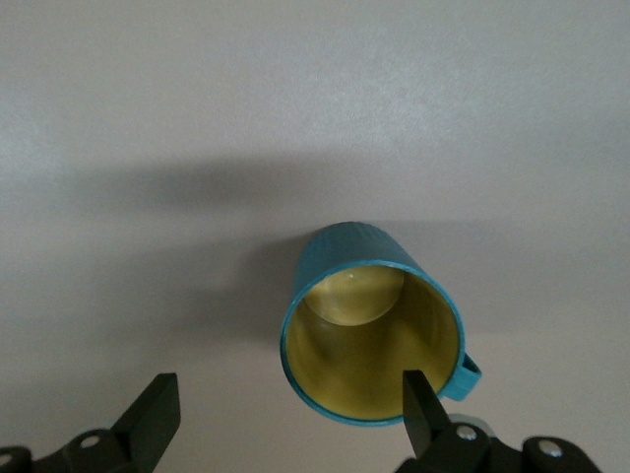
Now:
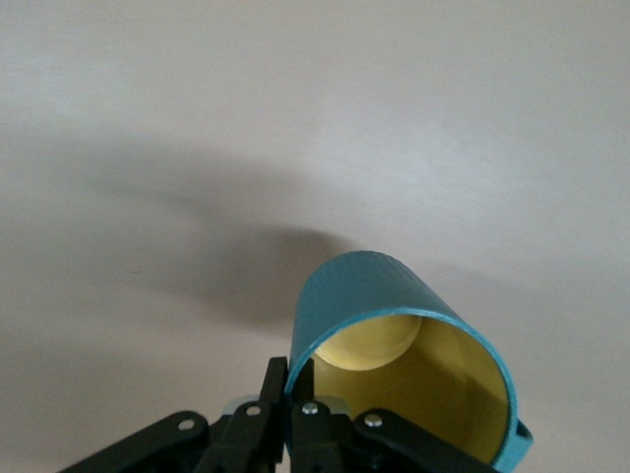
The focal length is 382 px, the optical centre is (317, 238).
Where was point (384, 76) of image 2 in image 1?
out of view
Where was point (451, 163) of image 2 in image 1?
[222, 52]
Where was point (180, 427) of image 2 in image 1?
on the gripper
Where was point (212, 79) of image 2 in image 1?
out of view
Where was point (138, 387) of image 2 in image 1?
[16, 420]
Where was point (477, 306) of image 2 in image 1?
[329, 212]
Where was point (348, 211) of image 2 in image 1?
[134, 155]
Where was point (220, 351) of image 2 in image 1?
[79, 355]
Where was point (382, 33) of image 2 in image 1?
out of view
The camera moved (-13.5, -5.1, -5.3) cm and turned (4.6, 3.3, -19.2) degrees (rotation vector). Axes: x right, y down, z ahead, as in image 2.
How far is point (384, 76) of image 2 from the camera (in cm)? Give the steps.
Same point in image 1: out of view, so can't triangulate
Depth ≈ 27.7 cm
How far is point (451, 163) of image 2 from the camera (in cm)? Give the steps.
Same point in image 1: (222, 52)
Lens distortion: small
With the camera's turn undone = (222, 52) rotated by (-4.6, -3.3, 19.2) degrees = (263, 63)
Parallax in x = 263 − 451 = -188 px
Pixels from centre = 263 − 317 = -54 px
Depth = (focal length × move right − pixels from centre × move ahead) / parallax = (382 × (-13.5) − (-54) × (-5.3)) / (-188) = (-5157 − 286.2) / (-188) = -5443.2 / (-188) = 29.0 cm
